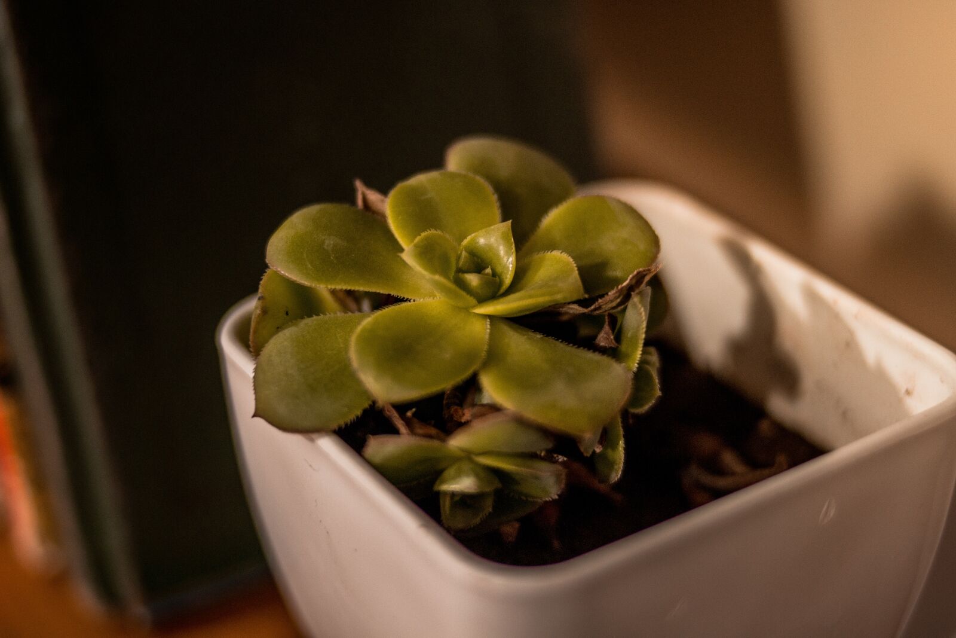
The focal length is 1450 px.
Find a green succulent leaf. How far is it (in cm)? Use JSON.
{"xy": [342, 252], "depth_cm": 21.7}
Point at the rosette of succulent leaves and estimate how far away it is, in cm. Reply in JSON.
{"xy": [466, 327], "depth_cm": 20.9}
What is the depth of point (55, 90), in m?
0.265
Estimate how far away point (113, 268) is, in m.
0.285
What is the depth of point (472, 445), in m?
0.198
